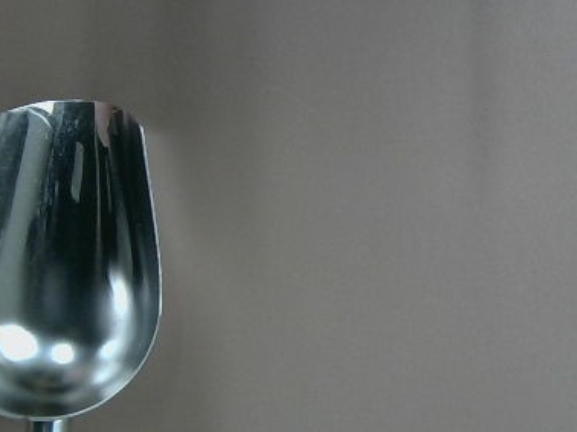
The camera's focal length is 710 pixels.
Query: What's the distance from my viewpoint to the spot at pixel (x=347, y=399) in meters? Return JSON.
Result: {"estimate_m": 0.367}
Query: Does the spot at pixel (x=127, y=254) sit beyond the 0.54 meters mark from the camera? Return JSON.
Result: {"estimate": false}
Query: From the camera, how far is the spot at pixel (x=32, y=202) in meters? Return JSON.
Result: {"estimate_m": 0.344}
Query: Measure how far the spot at pixel (x=347, y=399) and the spot at pixel (x=524, y=394) are from each other. Use meters. Return JSON.
Result: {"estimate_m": 0.094}
Query: Estimate the camera's range to the spot at pixel (x=286, y=316). Use meters. Return JSON.
Result: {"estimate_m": 0.366}
Query: Checking: how far is the spot at pixel (x=428, y=132) from my camera right now in meters? Return JSON.
Result: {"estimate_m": 0.359}
